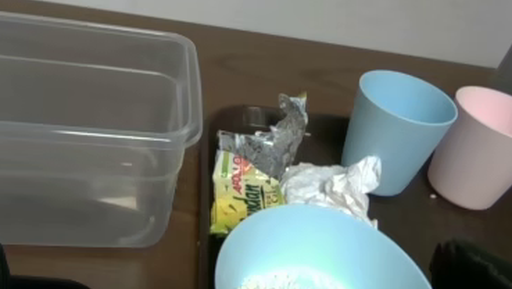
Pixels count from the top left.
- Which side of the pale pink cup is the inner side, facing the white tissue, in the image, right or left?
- left
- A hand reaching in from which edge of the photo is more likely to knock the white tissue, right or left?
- right
